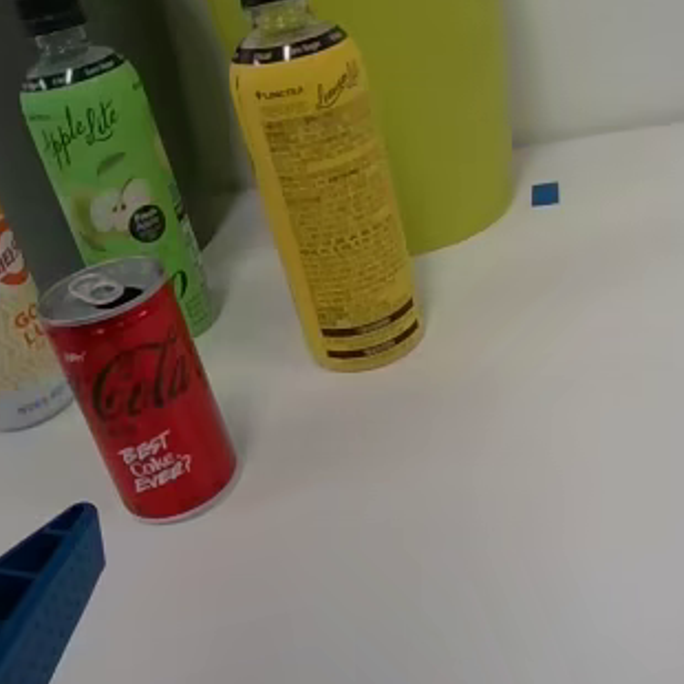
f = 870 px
(1) Estimate the width of the red can at pixel <140, 387>: is it below 3 cm? Reply YES or NO.
Solution: NO.
(2) In the picture, would the light green bin at pixel <389, 36> be moved right or left to get to the red can at pixel <140, 387>?
Solution: left
(3) Which way, up or down in the image, would the red can at pixel <140, 387> have to slide to end up at the light green bin at pixel <389, 36>?
Solution: up
